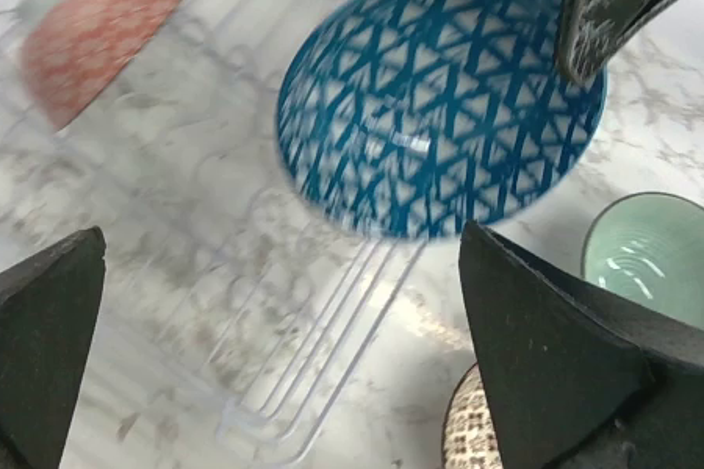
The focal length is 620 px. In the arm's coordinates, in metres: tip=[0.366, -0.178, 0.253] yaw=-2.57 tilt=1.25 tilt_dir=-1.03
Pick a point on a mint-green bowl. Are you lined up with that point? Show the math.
Mint-green bowl: at (659, 249)
Going straight down, the gripper lands at: (257, 337)
Error right in the image ≈ 0.258 m
Error up in the image ≈ 0.053 m
Image right, in the arm's axes = (cos(yaw), sin(yaw)) = (cos(-2.57), sin(-2.57)) = (-0.841, -0.541)
Image up, in the arm's axes = (-sin(yaw), cos(yaw)) = (0.541, -0.841)
Move = error right · image right + error up · image up = 0.258 · (-0.841, -0.541) + 0.053 · (0.541, -0.841) = (-0.188, -0.184) m
Goal = tip + move = (0.366, -0.178) + (-0.188, -0.184) = (0.178, -0.362) m
Length of the move = √((-0.188)² + (-0.184)²) = 0.263 m
Lined up (within 0.02 m)? 0.263 ≥ 0.02, so no
